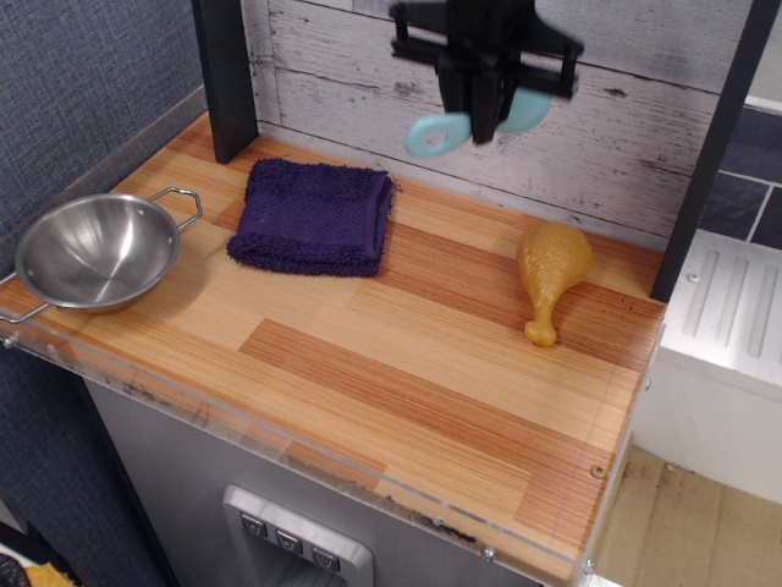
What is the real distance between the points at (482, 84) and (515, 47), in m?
0.03
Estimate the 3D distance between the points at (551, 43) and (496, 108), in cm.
4.4
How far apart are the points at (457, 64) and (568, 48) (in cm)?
5.8
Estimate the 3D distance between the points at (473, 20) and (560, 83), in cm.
5.3
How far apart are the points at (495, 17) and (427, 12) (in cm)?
4.6
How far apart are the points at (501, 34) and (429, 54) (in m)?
0.05
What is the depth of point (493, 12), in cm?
34.4
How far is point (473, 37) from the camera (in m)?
0.36
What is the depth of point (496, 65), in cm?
37.1
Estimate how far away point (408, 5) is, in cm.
38.3
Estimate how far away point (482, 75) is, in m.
0.37
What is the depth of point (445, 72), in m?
0.38
